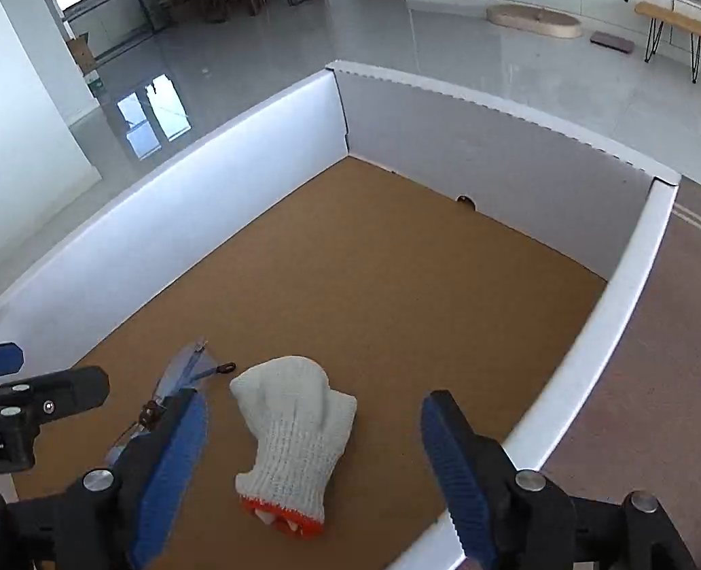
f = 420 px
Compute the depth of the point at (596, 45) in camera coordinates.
177.5 cm.

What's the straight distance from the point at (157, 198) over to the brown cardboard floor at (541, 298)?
28.0 cm.

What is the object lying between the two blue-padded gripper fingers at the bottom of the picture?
It is a white knitted work glove with a red-orange cuff edge.

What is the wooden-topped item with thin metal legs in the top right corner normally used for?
It is a bench, normally used for sitting on.

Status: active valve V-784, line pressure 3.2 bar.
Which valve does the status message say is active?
Valve V-784

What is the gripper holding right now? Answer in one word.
Nothing

